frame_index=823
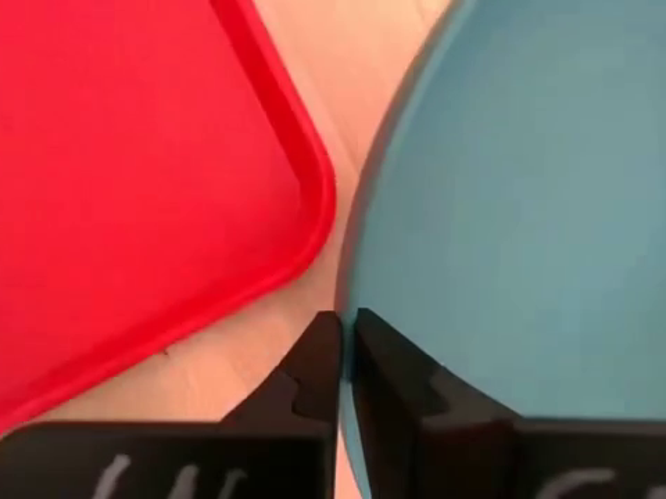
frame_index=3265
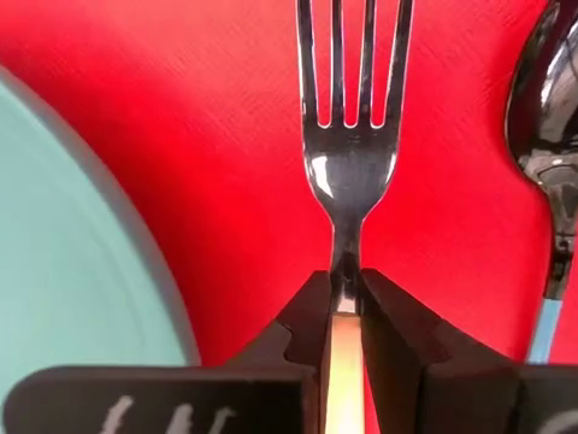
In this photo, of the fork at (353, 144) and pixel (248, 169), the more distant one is pixel (248, 169).
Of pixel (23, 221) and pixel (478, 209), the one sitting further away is pixel (23, 221).
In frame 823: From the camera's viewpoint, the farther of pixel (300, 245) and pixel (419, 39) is pixel (419, 39).
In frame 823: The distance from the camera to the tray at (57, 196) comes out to 26 centimetres.
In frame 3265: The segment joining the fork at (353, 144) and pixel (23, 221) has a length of 12 centimetres.
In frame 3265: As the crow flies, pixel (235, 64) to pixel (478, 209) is 8 centimetres.
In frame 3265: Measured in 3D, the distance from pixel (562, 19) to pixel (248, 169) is 9 centimetres.
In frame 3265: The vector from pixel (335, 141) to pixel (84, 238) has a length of 9 centimetres.
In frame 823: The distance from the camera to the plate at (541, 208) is 13 centimetres.
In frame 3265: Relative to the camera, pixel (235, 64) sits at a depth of 11 centimetres.
